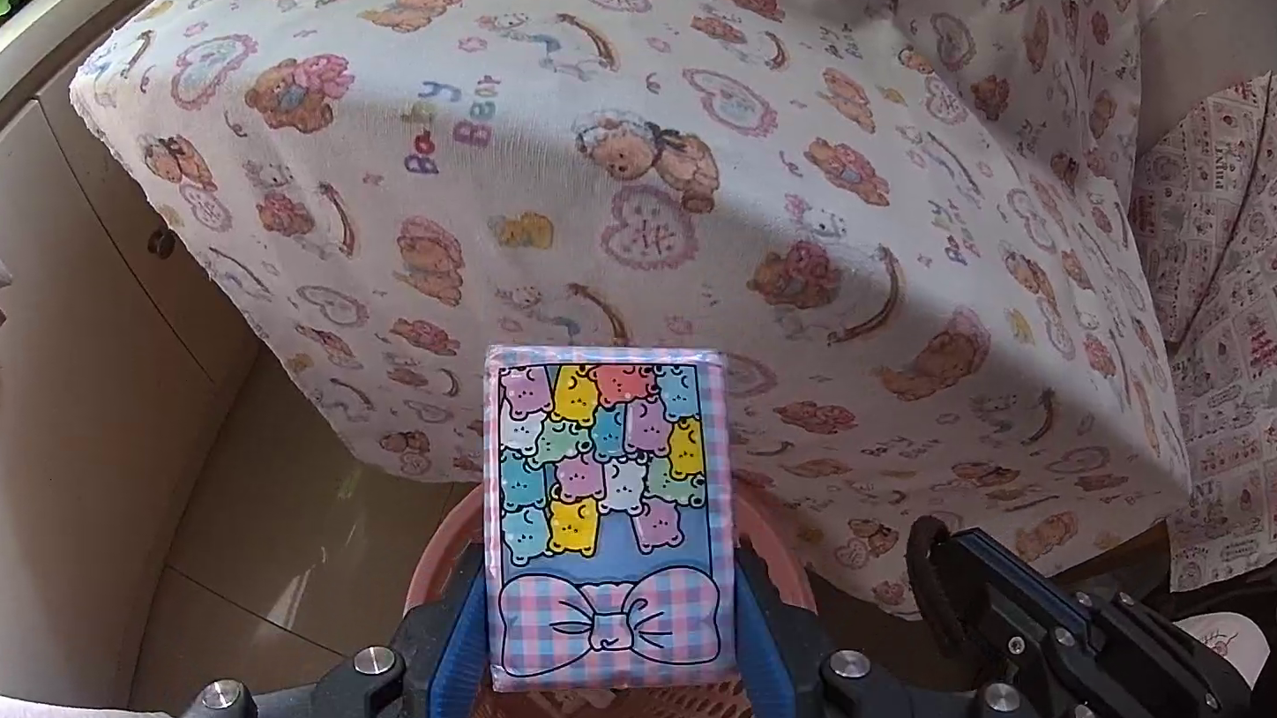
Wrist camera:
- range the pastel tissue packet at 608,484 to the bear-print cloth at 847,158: 5.4 inches.
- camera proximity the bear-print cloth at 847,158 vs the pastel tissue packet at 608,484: The pastel tissue packet.
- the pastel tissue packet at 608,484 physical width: 2.0 inches.
